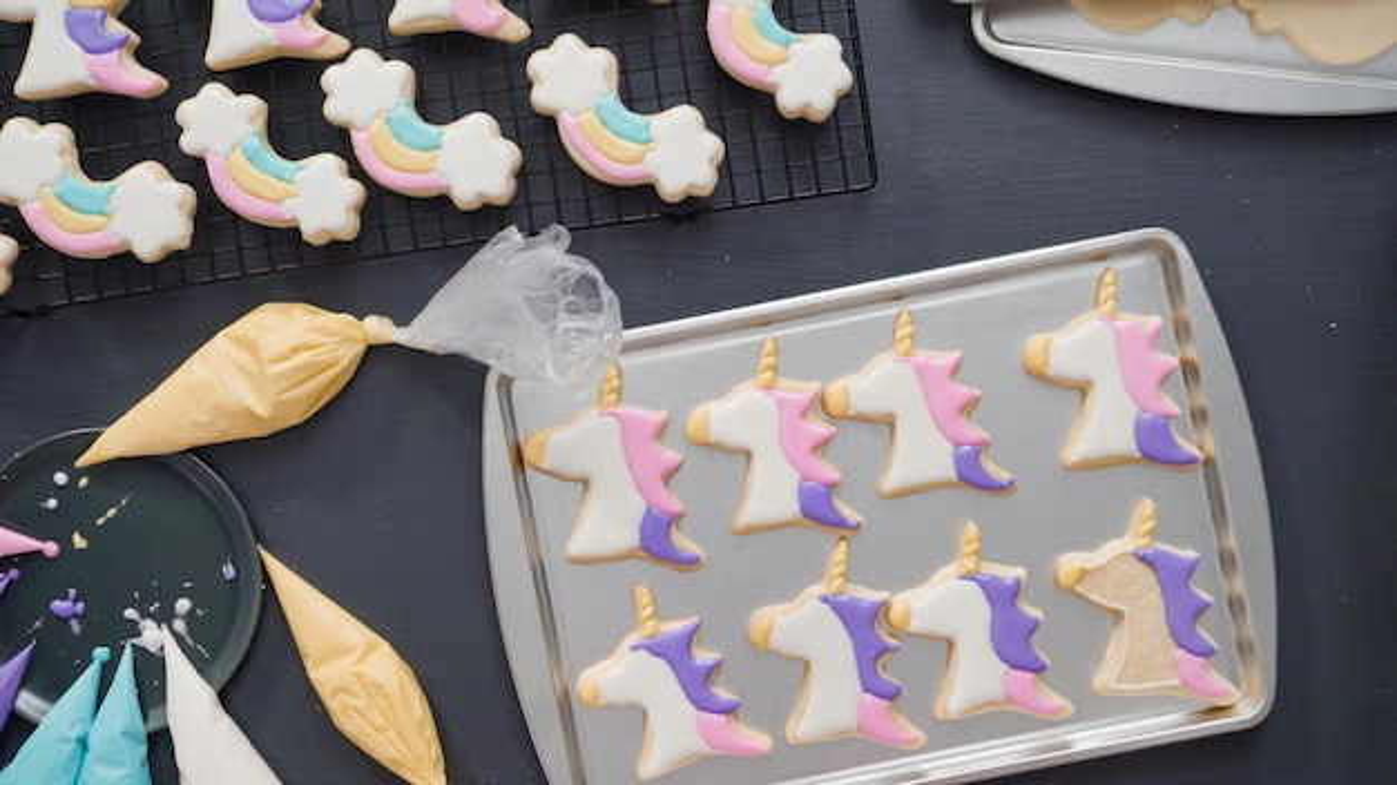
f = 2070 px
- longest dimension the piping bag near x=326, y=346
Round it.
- Approximately 29 cm.
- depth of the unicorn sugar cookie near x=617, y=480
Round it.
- Its depth is about 109 cm.
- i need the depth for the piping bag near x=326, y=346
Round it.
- I'd estimate 109 cm.
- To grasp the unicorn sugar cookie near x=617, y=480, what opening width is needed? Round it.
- Best guess: 7 cm.
